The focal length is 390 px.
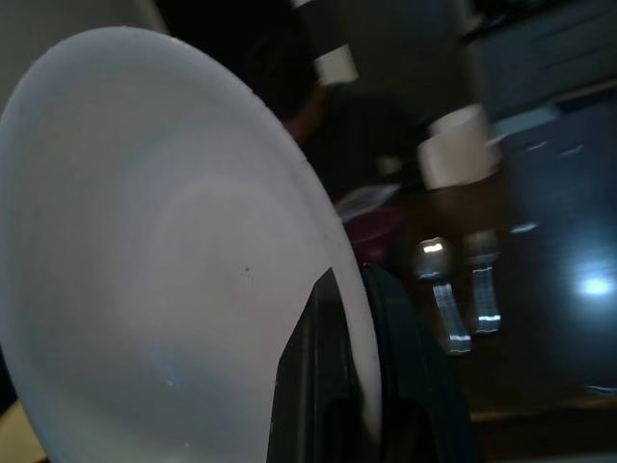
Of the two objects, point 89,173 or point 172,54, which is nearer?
point 172,54

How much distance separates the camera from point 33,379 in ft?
0.47

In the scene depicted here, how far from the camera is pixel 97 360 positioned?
0.14m

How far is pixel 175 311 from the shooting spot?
13.6 cm

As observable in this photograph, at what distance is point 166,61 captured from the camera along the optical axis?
0.08 metres

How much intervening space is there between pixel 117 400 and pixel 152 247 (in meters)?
0.06

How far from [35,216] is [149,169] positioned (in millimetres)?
48

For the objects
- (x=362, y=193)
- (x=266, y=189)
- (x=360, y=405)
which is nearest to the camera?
(x=360, y=405)

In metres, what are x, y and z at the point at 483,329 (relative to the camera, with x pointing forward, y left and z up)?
(0.335, -0.152, -0.089)

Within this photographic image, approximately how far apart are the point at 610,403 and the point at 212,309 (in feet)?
0.84

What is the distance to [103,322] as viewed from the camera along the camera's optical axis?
147 mm

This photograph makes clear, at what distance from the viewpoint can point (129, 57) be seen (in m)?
0.09

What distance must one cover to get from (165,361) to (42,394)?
0.05 meters

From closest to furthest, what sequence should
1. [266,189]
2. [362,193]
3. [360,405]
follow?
[360,405] → [266,189] → [362,193]

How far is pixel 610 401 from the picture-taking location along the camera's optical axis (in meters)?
0.24

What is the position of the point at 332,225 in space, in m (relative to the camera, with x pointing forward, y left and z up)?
(0.068, -0.004, 0.000)

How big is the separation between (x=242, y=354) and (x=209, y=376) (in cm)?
1.9

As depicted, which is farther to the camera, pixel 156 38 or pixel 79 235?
pixel 79 235

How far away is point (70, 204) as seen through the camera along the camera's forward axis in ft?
0.45

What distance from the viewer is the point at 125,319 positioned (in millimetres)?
146

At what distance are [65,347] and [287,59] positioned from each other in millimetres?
785

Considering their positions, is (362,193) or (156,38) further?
(362,193)

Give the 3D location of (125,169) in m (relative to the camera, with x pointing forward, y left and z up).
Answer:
(0.127, 0.059, 0.019)
